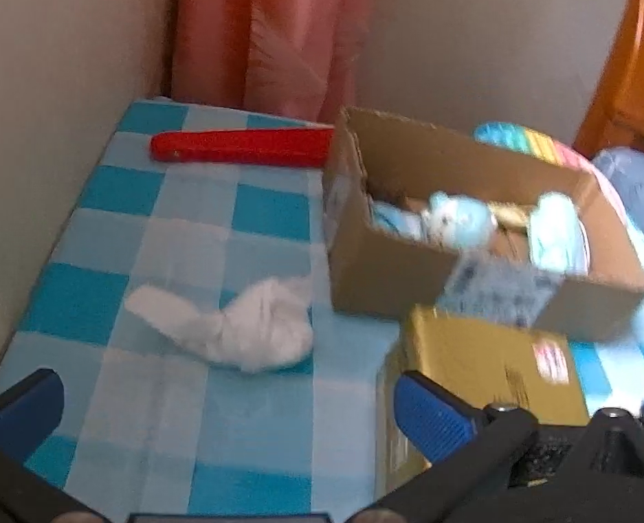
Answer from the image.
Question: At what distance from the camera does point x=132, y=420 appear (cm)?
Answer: Approximately 22.3 cm.

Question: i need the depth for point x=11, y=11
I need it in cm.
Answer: I'd estimate 17.3 cm.

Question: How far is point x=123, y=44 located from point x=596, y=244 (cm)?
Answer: It's about 41.8 cm.

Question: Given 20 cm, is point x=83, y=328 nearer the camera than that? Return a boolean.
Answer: False

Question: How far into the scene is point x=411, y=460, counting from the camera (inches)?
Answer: 7.5 in.

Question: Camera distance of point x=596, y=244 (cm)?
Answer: Somewhere near 37.3 cm.

